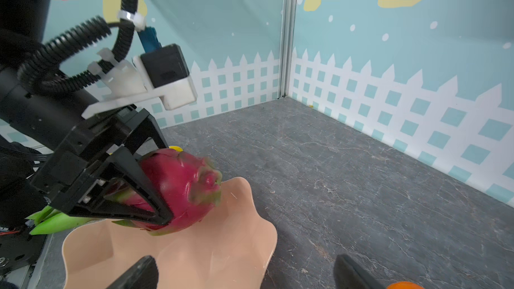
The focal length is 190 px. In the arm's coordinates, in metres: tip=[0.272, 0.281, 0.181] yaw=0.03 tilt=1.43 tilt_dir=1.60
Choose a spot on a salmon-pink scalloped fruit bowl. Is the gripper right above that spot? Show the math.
Salmon-pink scalloped fruit bowl: pixel (213, 259)
Going straight down, the gripper lands: below the image
Offset right in the image ≈ -0.046 m
Offset up in the image ≈ 0.095 m
Image right, in the arm's axes = (cos(yaw), sin(yaw)) = (cos(0.03), sin(0.03)) = (1.000, 0.030)
Image up, in the arm's axes = (-sin(yaw), cos(yaw)) = (-0.030, 1.000)
Move = offset right · image right + offset up · image up = -0.046 · (1.000, 0.030) + 0.095 · (-0.030, 1.000) = (-0.049, 0.094) m
New position = tip + move = (0.272, 0.281) + (-0.049, 0.094) = (0.223, 0.375) m
Distance to move = √((-0.049)² + 0.094²) = 0.106 m
Lined up (within 0.02 m)? 0.106 ≥ 0.02, so no
